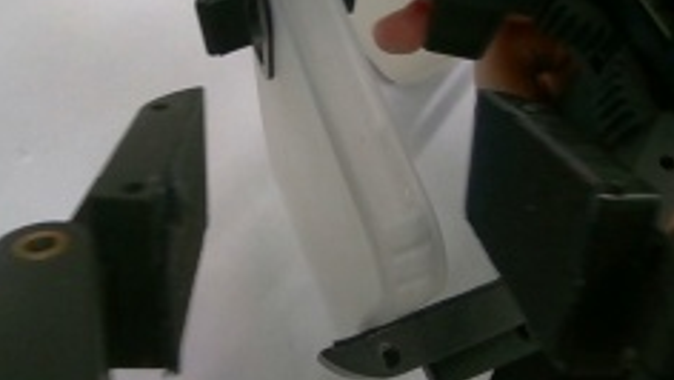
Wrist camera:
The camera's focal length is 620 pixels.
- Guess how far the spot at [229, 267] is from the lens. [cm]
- approx. 28.6 cm
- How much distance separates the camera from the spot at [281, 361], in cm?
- approx. 28.8 cm
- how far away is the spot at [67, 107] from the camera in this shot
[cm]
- approx. 26.3 cm
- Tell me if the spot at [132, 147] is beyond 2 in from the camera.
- yes
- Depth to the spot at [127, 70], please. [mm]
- approx. 283 mm
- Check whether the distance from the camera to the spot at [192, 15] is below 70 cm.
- yes
